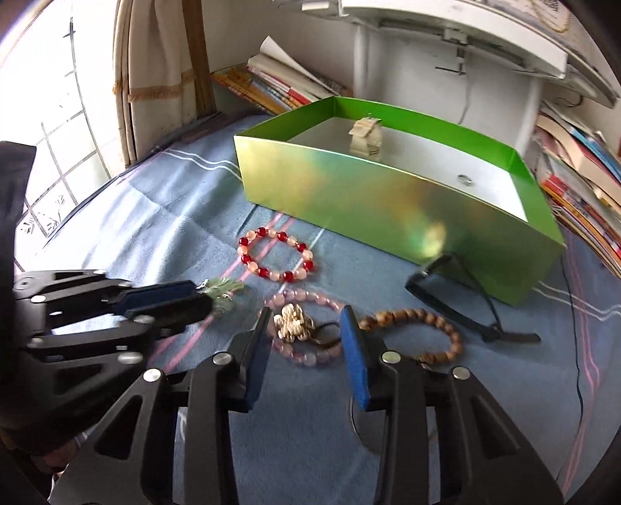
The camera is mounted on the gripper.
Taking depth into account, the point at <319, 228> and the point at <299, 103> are 0.32 m apart.
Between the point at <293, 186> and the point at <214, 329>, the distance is 0.13 m.
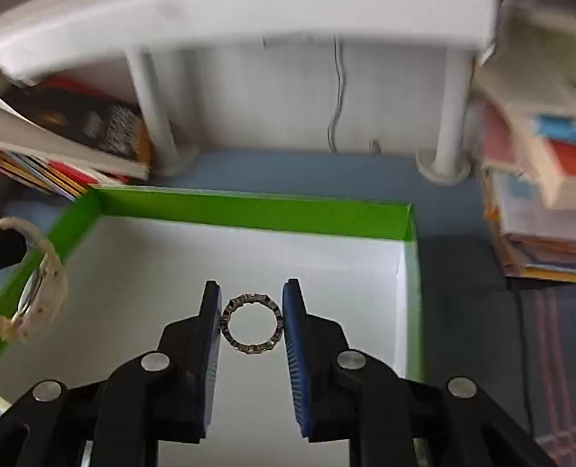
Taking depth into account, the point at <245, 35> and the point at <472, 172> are 0.35 m apart.
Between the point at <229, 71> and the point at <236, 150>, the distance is 0.11 m.
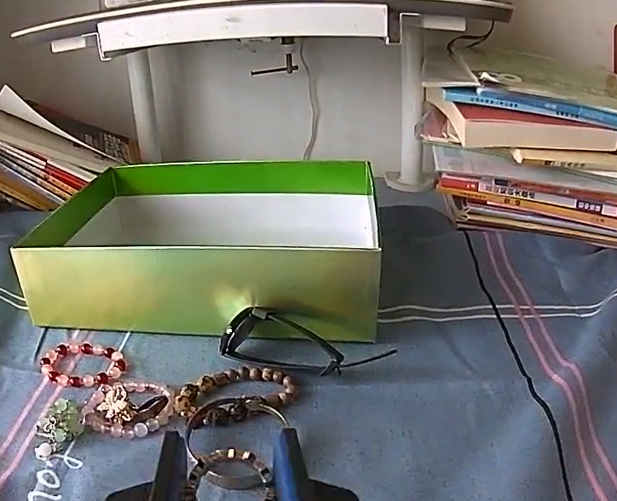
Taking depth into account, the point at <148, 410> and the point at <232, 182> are 0.29 m apart.
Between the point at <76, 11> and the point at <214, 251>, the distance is 0.54 m.
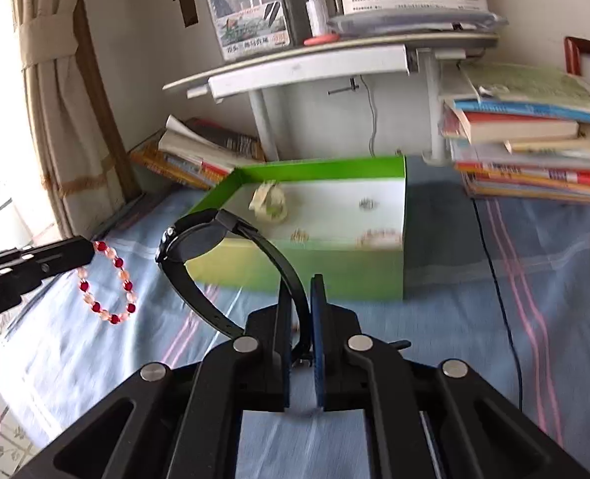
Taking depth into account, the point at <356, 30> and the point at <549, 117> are 0.27 m apart.
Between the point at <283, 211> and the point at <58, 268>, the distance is 0.35 m.
